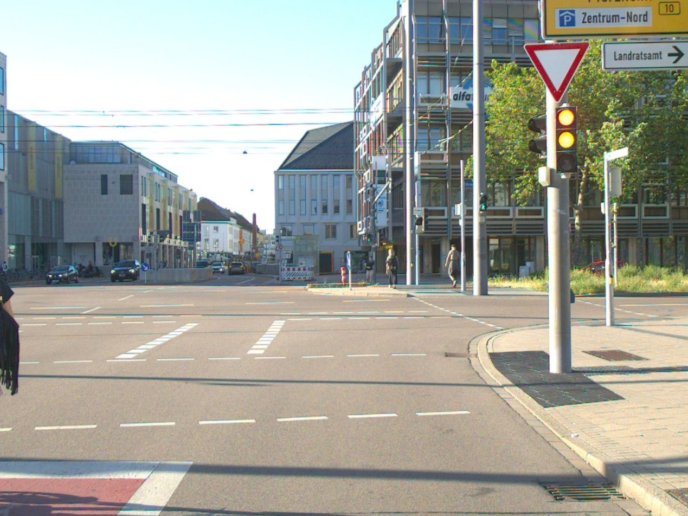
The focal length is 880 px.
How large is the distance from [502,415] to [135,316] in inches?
583

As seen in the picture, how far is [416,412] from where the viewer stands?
8.45 meters

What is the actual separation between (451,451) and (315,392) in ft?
9.87

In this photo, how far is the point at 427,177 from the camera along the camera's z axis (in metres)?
65.6

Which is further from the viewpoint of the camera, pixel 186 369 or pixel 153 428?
pixel 186 369

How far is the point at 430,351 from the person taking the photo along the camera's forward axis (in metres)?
13.7

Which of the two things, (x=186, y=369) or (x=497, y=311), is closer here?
(x=186, y=369)

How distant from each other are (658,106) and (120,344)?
51133 millimetres

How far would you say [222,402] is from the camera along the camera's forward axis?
9.13 meters

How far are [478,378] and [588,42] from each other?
4.32 meters

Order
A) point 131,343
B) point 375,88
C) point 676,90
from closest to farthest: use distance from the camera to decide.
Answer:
1. point 131,343
2. point 676,90
3. point 375,88

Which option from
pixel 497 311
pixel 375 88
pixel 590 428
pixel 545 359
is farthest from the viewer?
pixel 375 88

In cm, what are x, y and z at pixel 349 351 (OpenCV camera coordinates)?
(8, 139, 1371)

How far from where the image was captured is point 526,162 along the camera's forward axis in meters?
60.0

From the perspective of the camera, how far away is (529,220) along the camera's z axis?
6621 cm

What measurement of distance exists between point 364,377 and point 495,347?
4.13m

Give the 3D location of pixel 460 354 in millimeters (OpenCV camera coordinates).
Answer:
(1790, 1419, 13409)

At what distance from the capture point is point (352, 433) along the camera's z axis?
751cm

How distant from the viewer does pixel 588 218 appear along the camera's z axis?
67756 millimetres

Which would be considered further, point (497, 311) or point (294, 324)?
point (497, 311)

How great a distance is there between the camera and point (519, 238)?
70.7m

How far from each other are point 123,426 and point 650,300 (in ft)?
72.2

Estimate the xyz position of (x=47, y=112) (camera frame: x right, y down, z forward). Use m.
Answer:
(-11.12, -5.22, 33.31)
